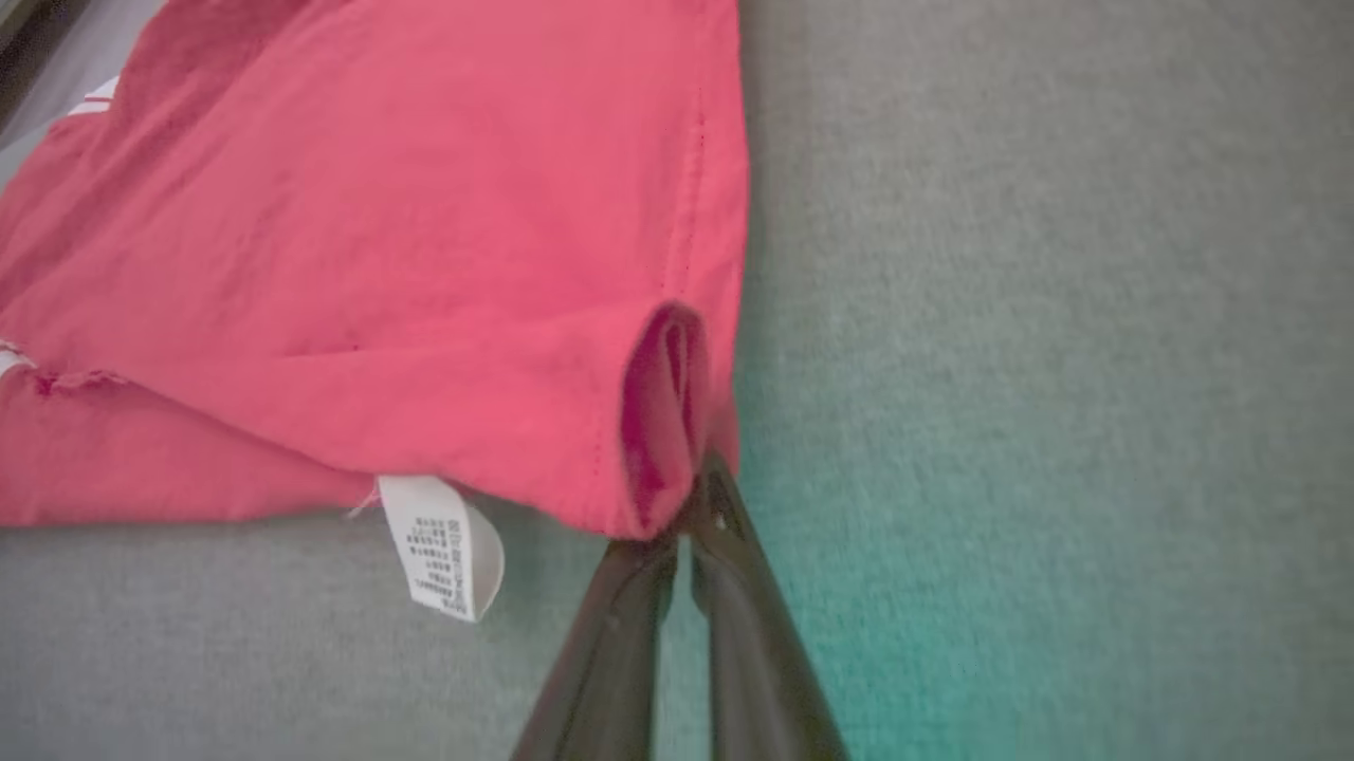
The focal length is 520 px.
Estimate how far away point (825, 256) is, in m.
0.13
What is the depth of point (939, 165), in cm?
13.3
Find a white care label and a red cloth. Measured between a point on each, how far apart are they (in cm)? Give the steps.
White care label: at (449, 542), depth ≈ 12.0 cm
Red cloth: at (373, 249), depth ≈ 16.8 cm
Difference in the image plane ≈ 9.6 cm
Depth difference = 16.8 - 12.0 = 4.8 cm
Total distance = sqrt(difference in the image plane^2 + depth difference^2) = sqrt(9.6^2 + 4.8^2) = 10.7 cm
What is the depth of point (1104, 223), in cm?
12.0
